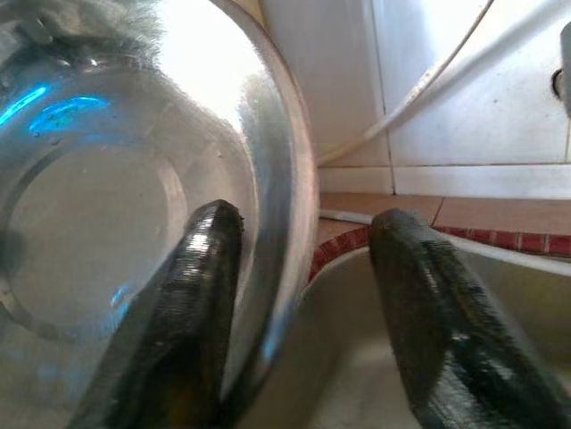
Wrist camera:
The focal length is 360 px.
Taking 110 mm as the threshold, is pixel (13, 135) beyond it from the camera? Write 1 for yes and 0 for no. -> 1
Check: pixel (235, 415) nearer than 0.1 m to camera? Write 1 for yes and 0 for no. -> 1
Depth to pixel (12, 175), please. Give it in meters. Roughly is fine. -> 0.14 m, roughly.
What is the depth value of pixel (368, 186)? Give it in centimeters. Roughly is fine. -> Depth: 44 cm.
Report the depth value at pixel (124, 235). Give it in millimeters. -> I'd say 133 mm.
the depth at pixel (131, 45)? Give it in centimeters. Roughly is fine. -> 14 cm, roughly.
